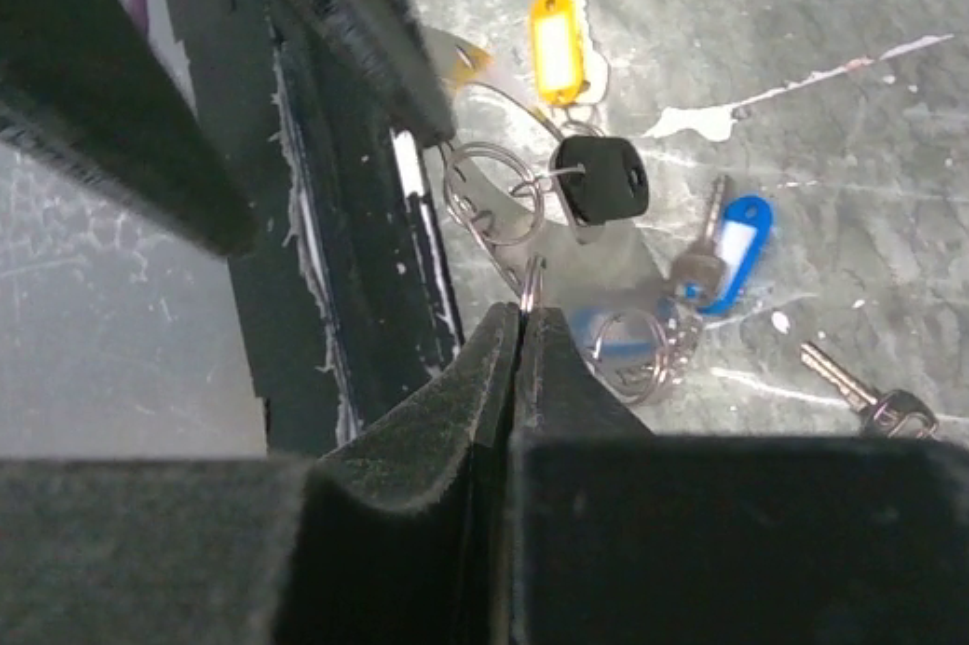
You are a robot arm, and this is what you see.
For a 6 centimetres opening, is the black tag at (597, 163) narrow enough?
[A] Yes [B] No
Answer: A
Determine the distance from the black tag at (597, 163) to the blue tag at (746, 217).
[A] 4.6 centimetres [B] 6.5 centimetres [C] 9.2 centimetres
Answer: B
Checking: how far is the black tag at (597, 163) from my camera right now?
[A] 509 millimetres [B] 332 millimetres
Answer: B
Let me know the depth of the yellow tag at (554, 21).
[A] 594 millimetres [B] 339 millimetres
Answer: B
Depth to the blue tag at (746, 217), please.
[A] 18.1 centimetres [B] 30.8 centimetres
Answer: B
